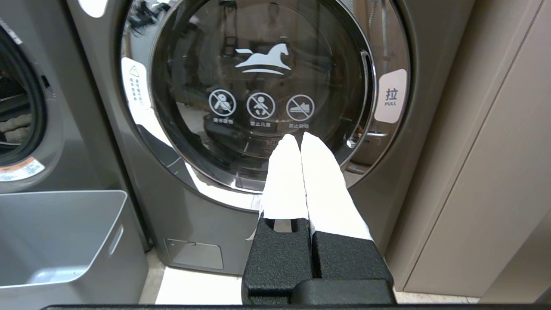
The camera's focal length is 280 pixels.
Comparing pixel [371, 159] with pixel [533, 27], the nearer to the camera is pixel [533, 27].
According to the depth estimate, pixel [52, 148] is 666 millimeters from the camera.
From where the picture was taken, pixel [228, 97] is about 524 millimeters away.
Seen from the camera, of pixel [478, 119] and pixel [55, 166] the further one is pixel [55, 166].
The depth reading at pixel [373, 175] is 594 millimeters.
